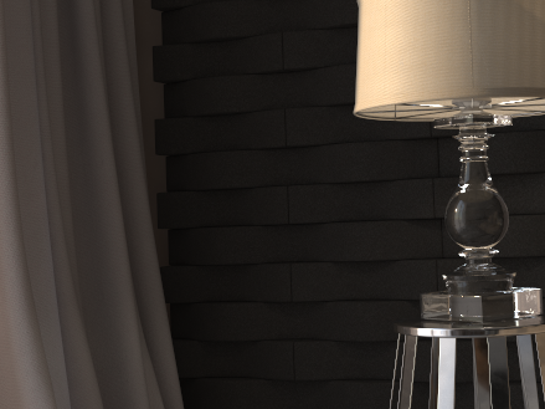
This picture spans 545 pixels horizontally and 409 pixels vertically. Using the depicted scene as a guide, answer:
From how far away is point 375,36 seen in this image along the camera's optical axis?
6.59 ft

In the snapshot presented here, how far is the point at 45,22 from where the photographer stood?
2.72 m

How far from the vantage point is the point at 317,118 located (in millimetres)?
2811

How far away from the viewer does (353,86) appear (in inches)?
108

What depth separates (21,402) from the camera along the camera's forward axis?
2425 mm

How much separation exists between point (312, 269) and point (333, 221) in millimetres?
132

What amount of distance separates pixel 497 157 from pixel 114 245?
0.95 metres

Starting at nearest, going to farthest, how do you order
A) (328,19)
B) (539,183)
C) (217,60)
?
(539,183)
(328,19)
(217,60)

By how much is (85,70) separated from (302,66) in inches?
21.1

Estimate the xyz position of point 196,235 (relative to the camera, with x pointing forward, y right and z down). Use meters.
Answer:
(2.99, -0.20, 0.08)

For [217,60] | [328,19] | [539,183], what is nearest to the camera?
[539,183]

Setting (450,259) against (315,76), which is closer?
(450,259)

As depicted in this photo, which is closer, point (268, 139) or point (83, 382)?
point (83, 382)

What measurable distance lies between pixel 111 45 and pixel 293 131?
55 cm

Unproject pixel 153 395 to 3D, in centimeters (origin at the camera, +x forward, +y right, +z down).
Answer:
(283, -29, 48)

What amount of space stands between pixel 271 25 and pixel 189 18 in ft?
0.79

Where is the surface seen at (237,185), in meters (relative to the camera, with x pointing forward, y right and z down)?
(2.91, -0.09, -0.05)

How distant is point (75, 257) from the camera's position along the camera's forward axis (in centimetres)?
271

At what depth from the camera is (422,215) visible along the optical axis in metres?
2.66

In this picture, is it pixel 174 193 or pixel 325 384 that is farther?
pixel 174 193

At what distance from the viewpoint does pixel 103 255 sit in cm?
276

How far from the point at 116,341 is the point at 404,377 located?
0.95 m

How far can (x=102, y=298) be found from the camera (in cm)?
277
